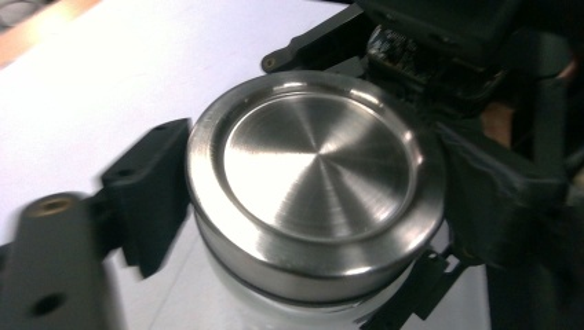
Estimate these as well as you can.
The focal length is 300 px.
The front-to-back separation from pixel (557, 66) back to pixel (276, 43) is 28 cm.
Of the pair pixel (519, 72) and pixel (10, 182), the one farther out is pixel (10, 182).
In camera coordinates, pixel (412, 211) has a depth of 8 cm.
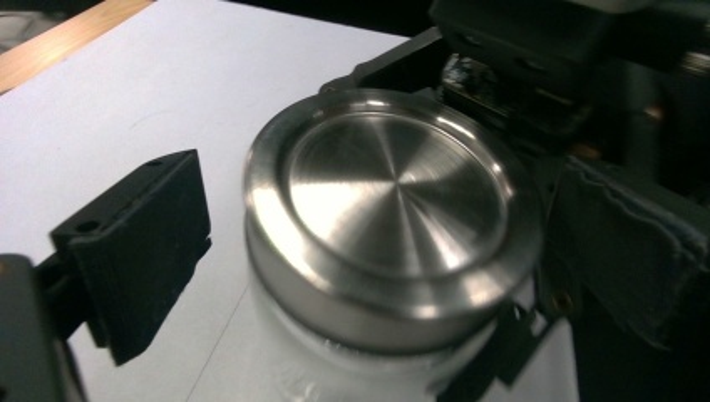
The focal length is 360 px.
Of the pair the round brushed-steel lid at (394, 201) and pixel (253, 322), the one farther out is pixel (253, 322).
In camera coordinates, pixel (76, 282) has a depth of 6 cm.
